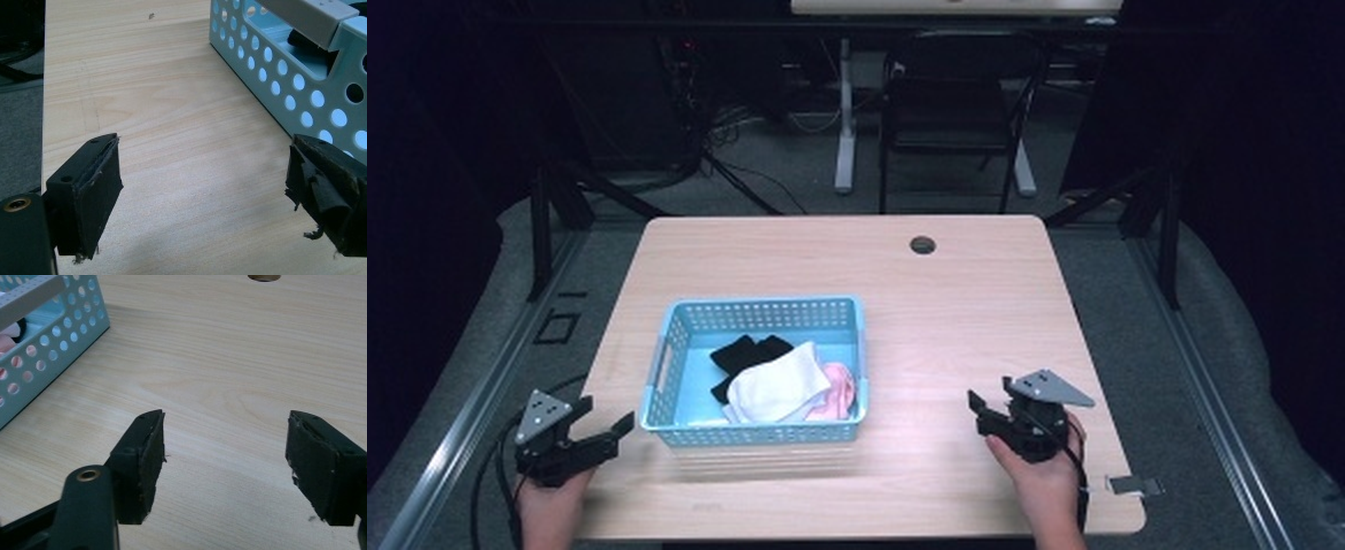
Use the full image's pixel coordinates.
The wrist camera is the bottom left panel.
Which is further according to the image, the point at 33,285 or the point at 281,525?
the point at 33,285

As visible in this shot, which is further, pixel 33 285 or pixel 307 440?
pixel 33 285

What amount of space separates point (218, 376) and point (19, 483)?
0.17 metres

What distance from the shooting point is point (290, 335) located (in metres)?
0.27

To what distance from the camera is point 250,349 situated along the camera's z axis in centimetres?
25.5

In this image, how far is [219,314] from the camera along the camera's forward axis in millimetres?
302

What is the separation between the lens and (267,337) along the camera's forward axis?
0.27 meters

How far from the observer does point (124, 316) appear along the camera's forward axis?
0.32 meters

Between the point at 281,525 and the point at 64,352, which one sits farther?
the point at 64,352

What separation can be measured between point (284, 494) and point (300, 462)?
8.1 centimetres

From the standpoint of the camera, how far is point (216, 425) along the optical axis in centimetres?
19.6

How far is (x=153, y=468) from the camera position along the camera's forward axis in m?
0.08

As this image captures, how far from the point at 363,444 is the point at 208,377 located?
136mm

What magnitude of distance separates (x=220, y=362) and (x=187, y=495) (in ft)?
0.45

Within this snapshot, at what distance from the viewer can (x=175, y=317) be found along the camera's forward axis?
30.7cm

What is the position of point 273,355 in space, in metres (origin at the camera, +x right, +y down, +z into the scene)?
(0.091, -0.057, 0.245)

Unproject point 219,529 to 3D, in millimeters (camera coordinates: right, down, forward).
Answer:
(21, 70, 147)
